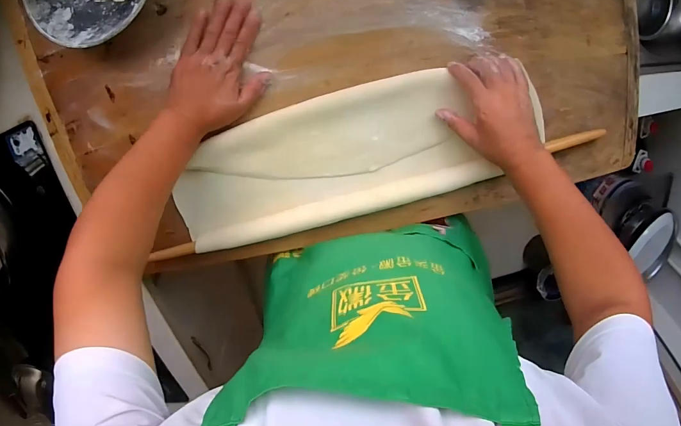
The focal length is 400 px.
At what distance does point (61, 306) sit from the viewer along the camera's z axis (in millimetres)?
284

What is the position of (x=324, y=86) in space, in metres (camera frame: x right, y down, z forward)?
(-0.019, -0.165, 0.498)

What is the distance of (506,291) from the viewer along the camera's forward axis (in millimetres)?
1480

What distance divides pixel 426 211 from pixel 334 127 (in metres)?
0.198

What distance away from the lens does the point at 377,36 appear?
46.7 cm

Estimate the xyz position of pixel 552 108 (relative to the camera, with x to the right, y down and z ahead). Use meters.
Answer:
(0.341, -0.156, 0.546)

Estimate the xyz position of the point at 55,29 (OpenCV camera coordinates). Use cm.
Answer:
(-34.7, -22.9, 35.6)

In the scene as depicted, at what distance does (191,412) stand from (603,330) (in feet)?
1.115

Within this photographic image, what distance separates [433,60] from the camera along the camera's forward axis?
1.592 ft

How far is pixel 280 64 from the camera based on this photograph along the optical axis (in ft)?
1.546

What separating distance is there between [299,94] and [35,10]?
0.375 meters

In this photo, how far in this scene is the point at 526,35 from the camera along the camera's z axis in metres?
0.480

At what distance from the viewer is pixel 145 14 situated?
0.417 metres

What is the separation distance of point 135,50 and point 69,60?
11.0 centimetres

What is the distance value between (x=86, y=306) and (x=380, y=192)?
0.411 metres

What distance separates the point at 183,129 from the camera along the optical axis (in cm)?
43.4

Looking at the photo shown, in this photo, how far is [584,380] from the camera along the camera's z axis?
9.49 inches
